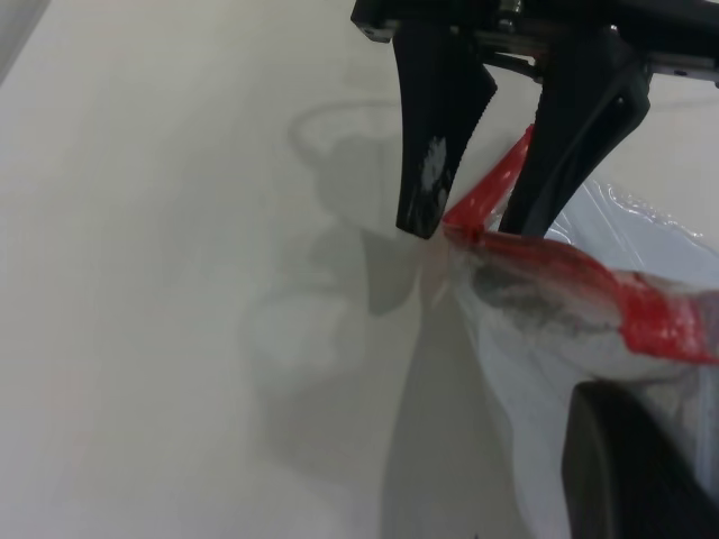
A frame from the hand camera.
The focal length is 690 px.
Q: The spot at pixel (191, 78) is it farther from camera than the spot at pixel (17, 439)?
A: Yes
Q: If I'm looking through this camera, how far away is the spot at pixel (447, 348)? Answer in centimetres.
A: The camera is 29.9cm from the spot at pixel (447, 348).
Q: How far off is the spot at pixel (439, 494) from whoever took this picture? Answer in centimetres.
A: The camera is 26.6cm from the spot at pixel (439, 494).
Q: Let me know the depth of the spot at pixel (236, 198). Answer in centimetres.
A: 33.8cm, roughly.
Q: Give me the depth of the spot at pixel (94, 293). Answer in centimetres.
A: The depth is 30.6cm.
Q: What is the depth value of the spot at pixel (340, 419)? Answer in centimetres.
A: Looks like 28.2cm.
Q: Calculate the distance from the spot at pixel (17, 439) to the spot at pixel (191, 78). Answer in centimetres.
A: Looks like 20.8cm.
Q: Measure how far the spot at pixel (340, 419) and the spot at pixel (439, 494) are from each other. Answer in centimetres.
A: It's about 4.9cm.
